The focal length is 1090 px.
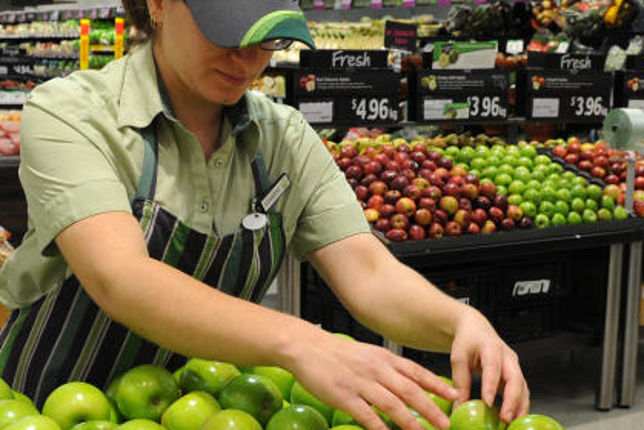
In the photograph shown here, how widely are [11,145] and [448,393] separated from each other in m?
6.15

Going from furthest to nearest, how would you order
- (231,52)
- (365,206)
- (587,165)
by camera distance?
1. (587,165)
2. (365,206)
3. (231,52)

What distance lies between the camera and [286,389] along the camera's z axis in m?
1.72

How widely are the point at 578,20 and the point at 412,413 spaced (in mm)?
8160

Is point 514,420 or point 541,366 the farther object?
point 541,366

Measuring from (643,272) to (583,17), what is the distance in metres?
3.80

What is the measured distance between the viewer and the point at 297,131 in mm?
2220

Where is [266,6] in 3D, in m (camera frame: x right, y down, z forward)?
(-0.09, -0.33, 1.77)

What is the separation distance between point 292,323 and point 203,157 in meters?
0.63

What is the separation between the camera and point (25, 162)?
189cm

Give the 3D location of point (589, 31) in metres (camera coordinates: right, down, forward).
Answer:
(2.20, -1.51, 9.06)

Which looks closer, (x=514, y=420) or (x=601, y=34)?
(x=514, y=420)

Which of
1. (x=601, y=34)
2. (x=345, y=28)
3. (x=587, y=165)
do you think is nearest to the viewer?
(x=587, y=165)

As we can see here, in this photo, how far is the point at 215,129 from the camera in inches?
82.9

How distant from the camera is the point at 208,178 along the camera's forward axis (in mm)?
2076

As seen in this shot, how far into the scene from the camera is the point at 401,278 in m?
2.00

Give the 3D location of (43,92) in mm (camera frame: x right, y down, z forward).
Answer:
(-493, -215, 1942)

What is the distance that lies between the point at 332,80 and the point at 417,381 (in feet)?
13.4

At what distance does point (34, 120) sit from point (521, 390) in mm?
950

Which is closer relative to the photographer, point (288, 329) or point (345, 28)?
point (288, 329)

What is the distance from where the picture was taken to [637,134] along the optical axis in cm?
519

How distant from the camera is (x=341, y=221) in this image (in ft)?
7.08

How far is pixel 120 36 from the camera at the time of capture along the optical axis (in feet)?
28.8
